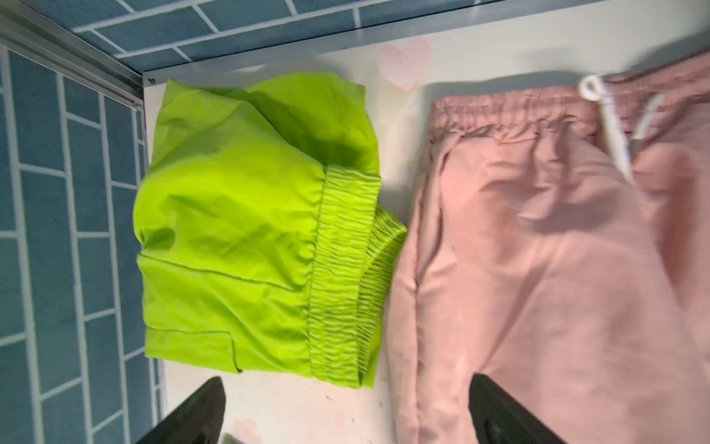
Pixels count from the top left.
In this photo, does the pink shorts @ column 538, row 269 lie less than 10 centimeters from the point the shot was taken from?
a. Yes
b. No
b
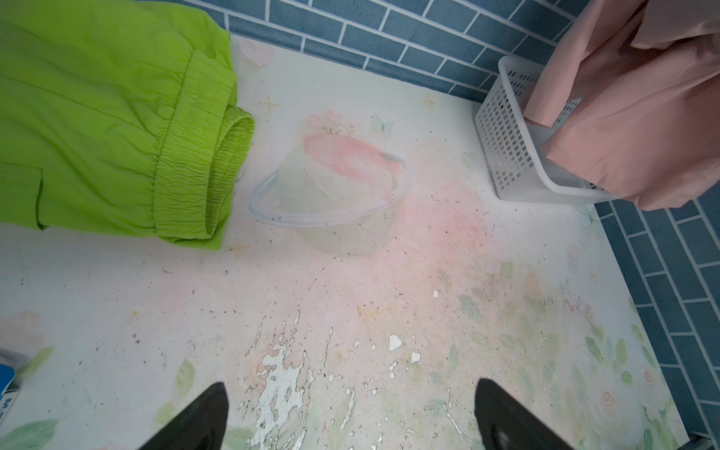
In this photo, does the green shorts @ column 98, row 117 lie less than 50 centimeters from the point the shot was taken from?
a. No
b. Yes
b
